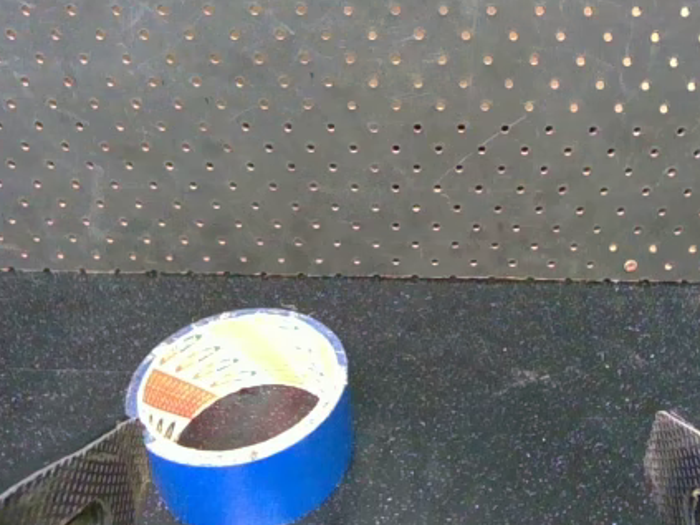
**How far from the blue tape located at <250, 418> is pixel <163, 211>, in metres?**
around 0.162 metres

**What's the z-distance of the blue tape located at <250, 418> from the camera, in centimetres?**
around 27.9 centimetres

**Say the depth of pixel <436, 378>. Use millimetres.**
around 293 millimetres

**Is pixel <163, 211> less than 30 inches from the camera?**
yes

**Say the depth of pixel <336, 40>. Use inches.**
around 11.9 inches

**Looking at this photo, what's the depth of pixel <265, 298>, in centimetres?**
around 36.3 centimetres

